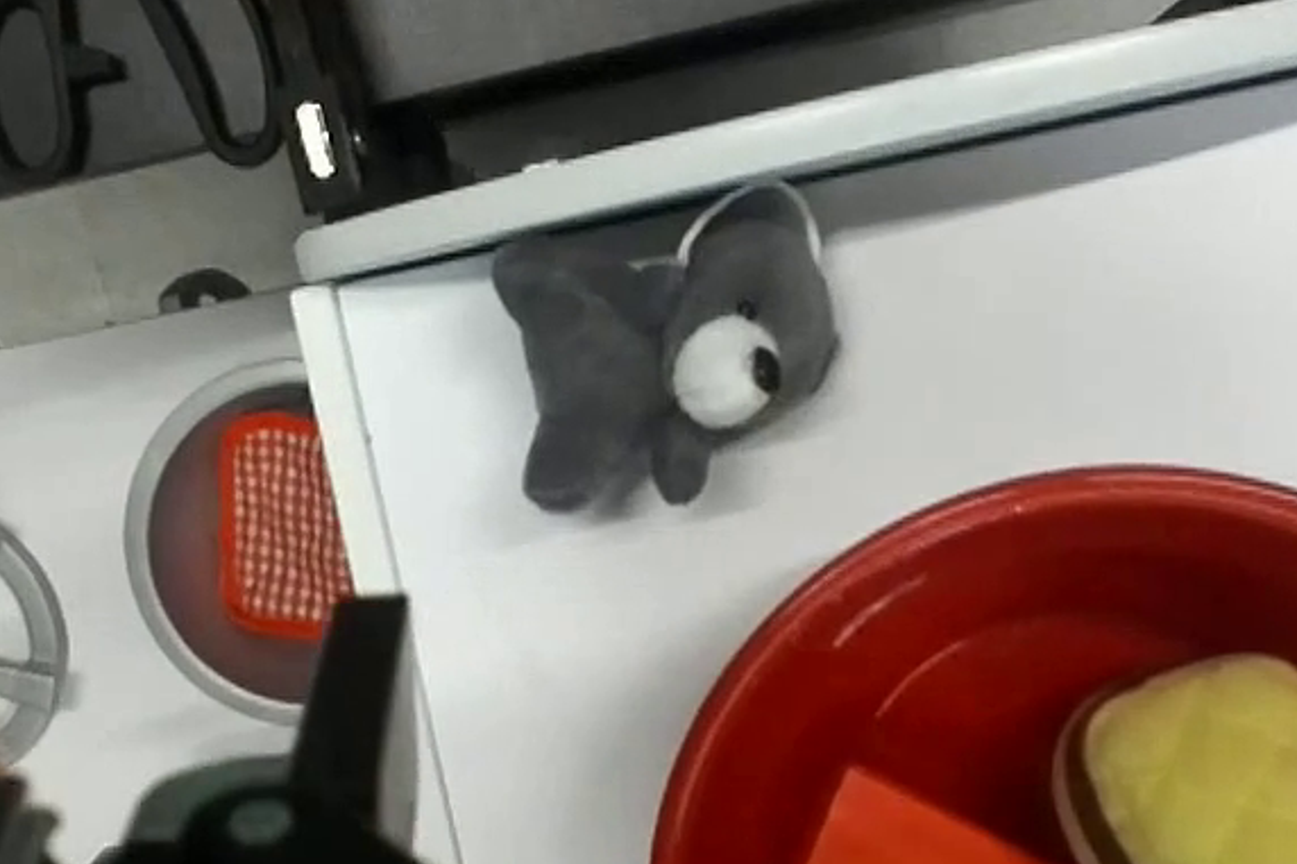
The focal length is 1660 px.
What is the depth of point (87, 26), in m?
0.46
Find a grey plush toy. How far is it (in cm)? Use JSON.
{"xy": [681, 348], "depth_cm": 29.2}
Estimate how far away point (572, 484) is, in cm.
30.7
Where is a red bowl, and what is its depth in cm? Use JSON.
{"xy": [1055, 586], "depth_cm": 31.6}
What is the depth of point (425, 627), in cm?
34.2
